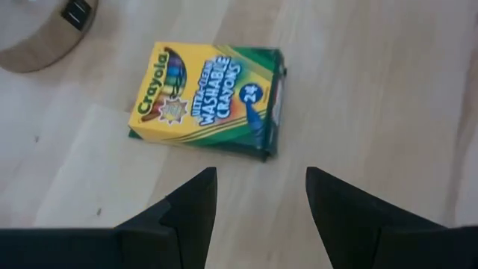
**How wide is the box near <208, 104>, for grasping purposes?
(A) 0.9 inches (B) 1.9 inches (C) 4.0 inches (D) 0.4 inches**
(C) 4.0 inches

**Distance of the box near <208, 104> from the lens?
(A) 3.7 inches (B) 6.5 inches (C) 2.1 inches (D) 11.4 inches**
(B) 6.5 inches

